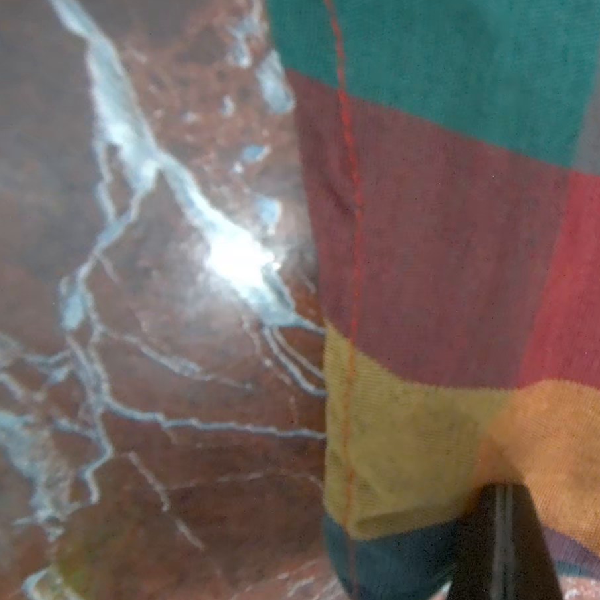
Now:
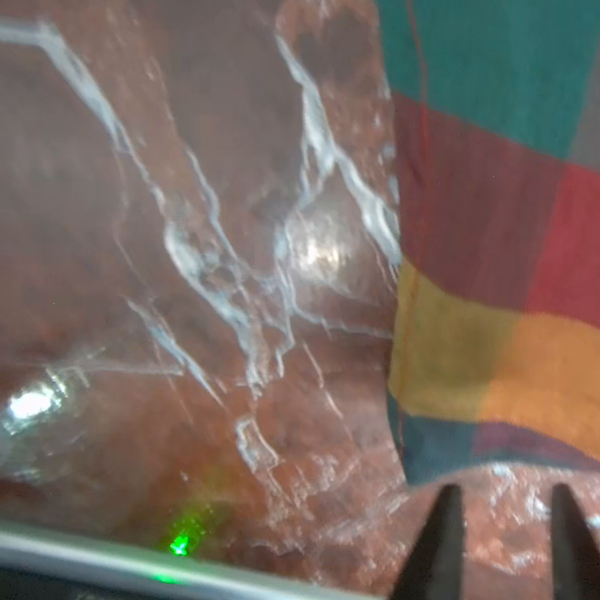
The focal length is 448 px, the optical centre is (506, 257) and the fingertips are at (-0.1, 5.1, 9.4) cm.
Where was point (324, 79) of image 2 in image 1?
[125, 30]
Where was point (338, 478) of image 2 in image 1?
out of view
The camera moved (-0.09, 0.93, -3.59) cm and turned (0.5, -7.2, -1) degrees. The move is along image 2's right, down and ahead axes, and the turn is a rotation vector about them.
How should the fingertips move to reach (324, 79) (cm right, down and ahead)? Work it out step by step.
In image 1: (125, 30)
Lens distortion: small
Corrected for the turn = (125, 30) rotated by (-0.5, 7.2, 1) degrees = (218, 49)
Parallax in x = 218 − 324 = -106 px
Pixels from centre = 218 − 506 = -288 px
Depth = (focal length × move right − pixels from centre × move ahead) / parallax = (448 × (-0.09) − (-288) × (-3.59)) / (-106) = (-40.32 − 1033.92) / (-106) = -1074.24 / (-106) = 10.1 cm
Right of the camera ≈ -4.1 cm
Down from the camera ≈ -3.7 cm
Offset = (right, down, depth) − fingertips = (-4.1, -3.7, 10.1) − (-0.1, 5.1, 9.4) = (-4.0, -8.8, 0.7) cm
Would closing now pinch that exact spot? no
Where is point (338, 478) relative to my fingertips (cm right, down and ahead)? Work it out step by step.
In image 1: out of view, so can't triangulate
Estimated depth ≈ 13.4 cm
Right of the camera ≈ -5.0 cm
Down from the camera ≈ 6.2 cm
Offset = (right, down, depth) − fingertips = (-5.0, 6.2, 13.4) − (-0.1, 5.1, 9.4) = (-4.9, 1.1, 4.0) cm
Would closing now pinch that exact spot? no
